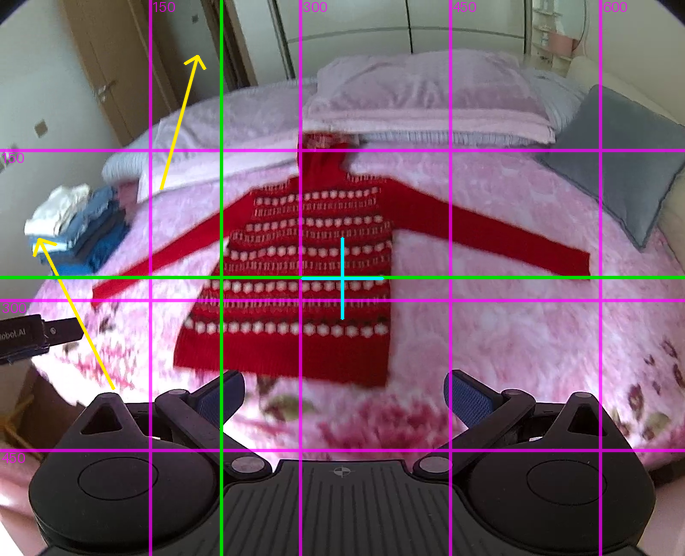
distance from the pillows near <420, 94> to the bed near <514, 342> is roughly 727 millimeters
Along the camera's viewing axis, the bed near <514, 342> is 468 millimeters out.
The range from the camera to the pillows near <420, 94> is 764 millimeters.
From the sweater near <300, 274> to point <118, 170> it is 1044 millimeters.
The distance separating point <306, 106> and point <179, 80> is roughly 2919 millimeters.
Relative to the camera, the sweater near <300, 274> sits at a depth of 621 millimeters.
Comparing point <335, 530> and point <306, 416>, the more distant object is point <306, 416>.
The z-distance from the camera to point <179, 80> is 2518 millimeters.
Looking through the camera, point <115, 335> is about 614 millimeters away.
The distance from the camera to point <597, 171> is 590 millimeters.
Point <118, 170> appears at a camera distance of 1022 millimeters.
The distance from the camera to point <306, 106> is 848 millimeters.
